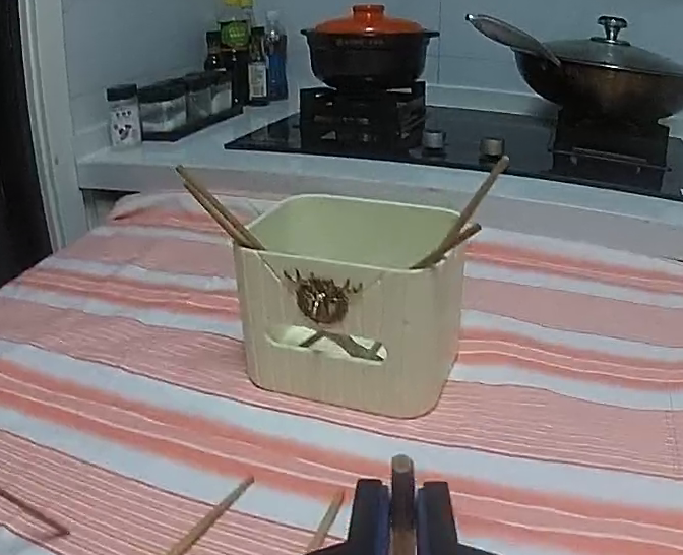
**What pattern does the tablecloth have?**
Stripes

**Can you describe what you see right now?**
A pale open-topped container with thin sticks at its corners and a small brown spiky object hanging on its front sits on a covered table, with a stove and cookware behind it.

**Does the surface at (129,464) or the surface at (167,314) sit farther from the camera? Answer in a sentence.**
The more distant is the surface at (167,314).

**At what distance from the camera does the cream utensil holder near (354,308) appear? Tell me briefly.**
Around 17.1 in.

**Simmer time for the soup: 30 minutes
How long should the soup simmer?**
30 minutes

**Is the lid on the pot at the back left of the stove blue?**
No, that pot's lid is orange-red.

**Would you say the surface at (14,116) or the surface at (344,249) is farther from the camera? Answer in a sentence.**
That's the surface at (14,116).

